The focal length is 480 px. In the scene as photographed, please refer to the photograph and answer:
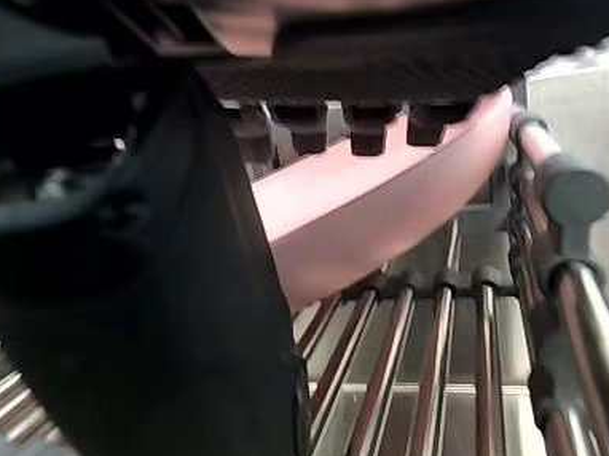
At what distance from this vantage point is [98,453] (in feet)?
0.209

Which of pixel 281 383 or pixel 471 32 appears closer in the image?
pixel 471 32

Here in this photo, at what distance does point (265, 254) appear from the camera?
2.83 inches

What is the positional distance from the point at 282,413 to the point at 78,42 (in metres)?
0.057

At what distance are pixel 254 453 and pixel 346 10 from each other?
62mm

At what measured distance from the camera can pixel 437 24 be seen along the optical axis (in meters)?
0.050

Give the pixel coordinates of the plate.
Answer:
[359,211]

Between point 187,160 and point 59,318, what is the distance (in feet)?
0.067

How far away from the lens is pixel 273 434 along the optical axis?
0.247ft

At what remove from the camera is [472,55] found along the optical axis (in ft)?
0.184

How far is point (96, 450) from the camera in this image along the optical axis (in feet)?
0.207

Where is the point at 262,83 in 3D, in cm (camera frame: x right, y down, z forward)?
(-0.6, -1.9, 6.6)

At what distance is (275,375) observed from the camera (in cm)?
7.2

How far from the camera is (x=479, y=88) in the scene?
6.6cm

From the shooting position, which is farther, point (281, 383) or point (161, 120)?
point (281, 383)

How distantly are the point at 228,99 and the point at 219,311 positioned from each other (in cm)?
3.1

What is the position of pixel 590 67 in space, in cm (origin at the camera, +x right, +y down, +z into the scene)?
(14.3, -8.0, 22.9)
